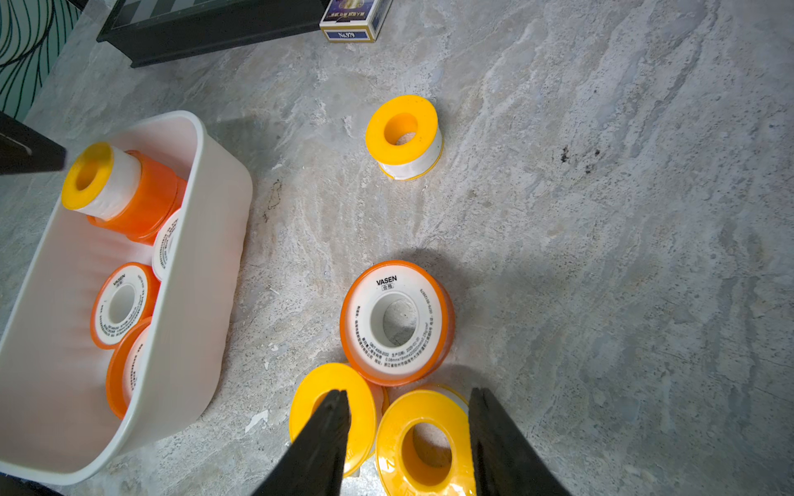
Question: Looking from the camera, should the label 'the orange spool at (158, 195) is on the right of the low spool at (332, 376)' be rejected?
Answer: yes

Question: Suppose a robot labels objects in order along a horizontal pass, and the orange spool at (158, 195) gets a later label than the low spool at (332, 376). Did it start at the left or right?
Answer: right

